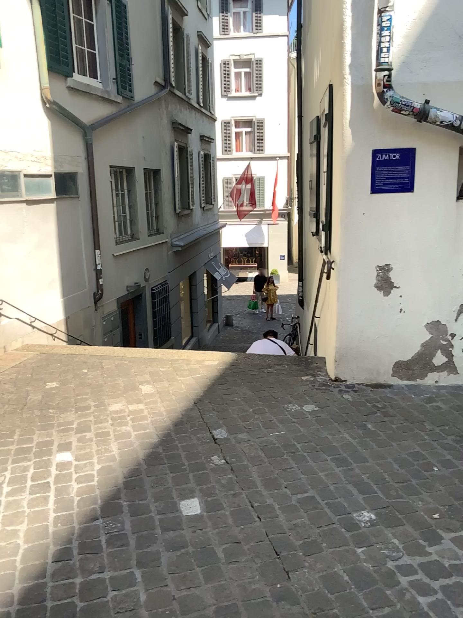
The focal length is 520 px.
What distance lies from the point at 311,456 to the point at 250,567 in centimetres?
87

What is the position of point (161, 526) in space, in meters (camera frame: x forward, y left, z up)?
(2.15, 0.30, -0.91)

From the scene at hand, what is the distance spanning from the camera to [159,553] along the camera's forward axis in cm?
200

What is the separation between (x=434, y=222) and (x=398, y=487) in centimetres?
181

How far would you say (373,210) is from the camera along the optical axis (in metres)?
3.44

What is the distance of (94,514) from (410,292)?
8.03ft

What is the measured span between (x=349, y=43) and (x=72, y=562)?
10.6 feet

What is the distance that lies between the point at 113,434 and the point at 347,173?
219 cm

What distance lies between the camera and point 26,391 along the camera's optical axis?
370 cm

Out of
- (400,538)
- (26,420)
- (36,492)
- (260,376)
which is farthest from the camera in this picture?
(260,376)

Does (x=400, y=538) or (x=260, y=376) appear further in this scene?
(x=260, y=376)

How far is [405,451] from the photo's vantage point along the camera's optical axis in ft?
9.05

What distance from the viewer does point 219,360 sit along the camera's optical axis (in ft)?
14.4

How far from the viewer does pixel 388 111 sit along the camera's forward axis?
3.30m

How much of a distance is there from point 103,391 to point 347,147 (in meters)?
2.35

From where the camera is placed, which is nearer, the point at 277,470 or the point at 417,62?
the point at 277,470

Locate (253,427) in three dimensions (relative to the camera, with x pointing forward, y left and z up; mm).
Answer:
(3033, -122, -707)

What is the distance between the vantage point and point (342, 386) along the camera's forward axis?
12.1ft

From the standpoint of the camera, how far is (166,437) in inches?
114

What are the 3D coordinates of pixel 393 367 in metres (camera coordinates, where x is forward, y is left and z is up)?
(3.63, -1.13, -0.42)

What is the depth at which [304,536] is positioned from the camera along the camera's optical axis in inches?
82.4

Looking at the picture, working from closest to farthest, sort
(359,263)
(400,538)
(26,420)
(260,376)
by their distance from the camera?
(400,538), (26,420), (359,263), (260,376)
